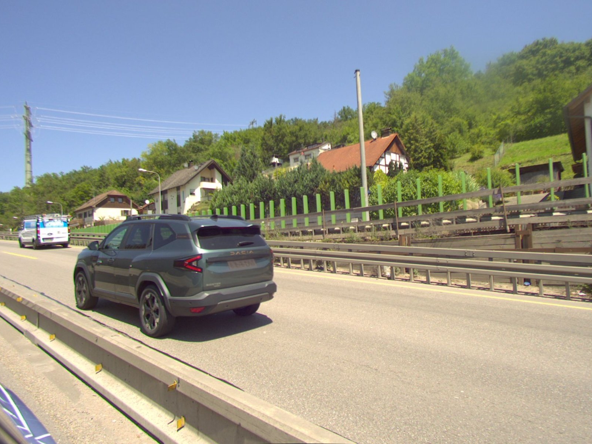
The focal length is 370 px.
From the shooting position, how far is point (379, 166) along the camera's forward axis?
119 feet

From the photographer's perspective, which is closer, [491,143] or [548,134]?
[548,134]

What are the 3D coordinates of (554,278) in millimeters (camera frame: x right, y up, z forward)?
(5300, -1134, 7445)

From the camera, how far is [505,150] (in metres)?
45.9

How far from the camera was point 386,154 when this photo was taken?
37.4m

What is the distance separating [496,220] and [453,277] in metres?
1.91

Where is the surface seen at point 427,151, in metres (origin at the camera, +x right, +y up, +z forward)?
(11.15, 5.79, 30.88)

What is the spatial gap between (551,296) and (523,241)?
1.61 metres

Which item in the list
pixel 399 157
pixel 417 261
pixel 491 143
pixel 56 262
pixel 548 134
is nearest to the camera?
pixel 417 261

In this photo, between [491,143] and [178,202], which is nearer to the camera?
[491,143]

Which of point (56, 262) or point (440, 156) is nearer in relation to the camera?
point (56, 262)

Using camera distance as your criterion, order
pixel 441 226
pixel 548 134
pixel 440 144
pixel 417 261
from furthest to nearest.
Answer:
pixel 548 134 > pixel 440 144 > pixel 441 226 > pixel 417 261

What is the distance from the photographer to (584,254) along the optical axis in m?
7.33

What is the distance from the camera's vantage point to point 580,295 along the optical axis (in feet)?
25.0

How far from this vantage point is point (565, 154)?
36.3 meters

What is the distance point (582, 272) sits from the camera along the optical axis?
7189 millimetres

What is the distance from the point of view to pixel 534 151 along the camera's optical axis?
40.8 meters

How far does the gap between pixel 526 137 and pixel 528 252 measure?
4791 cm

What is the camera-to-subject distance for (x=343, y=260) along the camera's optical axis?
164 inches

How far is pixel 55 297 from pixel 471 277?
32.5ft

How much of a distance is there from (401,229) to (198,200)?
192ft

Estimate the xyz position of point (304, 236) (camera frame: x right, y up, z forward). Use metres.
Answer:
(0.09, -0.16, 3.99)

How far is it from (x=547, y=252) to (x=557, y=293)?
93 centimetres
